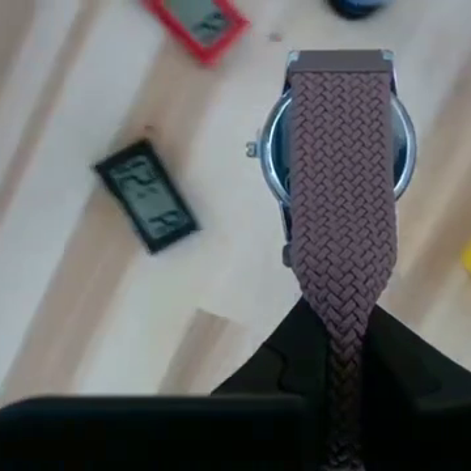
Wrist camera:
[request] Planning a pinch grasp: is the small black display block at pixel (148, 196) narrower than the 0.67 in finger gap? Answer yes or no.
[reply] No
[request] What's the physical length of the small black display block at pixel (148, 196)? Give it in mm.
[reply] 61 mm
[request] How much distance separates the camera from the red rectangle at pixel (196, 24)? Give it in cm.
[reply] 23.4 cm
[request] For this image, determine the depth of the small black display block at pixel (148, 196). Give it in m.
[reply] 0.245 m
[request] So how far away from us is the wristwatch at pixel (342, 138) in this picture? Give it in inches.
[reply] 3.6 in
